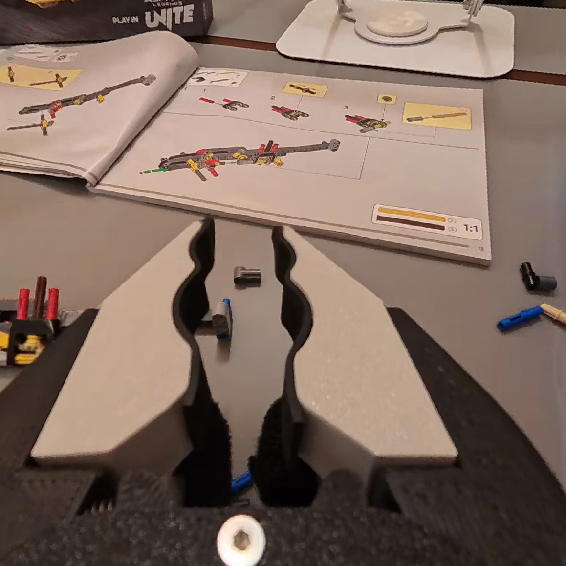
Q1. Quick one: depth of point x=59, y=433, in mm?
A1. 64 millimeters

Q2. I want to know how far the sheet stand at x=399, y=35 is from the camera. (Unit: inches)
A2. 15.9 inches

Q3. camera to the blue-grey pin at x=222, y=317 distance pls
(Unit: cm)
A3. 19.1 centimeters

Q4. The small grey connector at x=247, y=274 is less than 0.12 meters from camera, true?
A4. No

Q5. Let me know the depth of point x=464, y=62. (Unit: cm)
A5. 37.9 centimeters

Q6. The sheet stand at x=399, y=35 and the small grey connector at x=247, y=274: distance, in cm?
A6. 33.5 centimeters

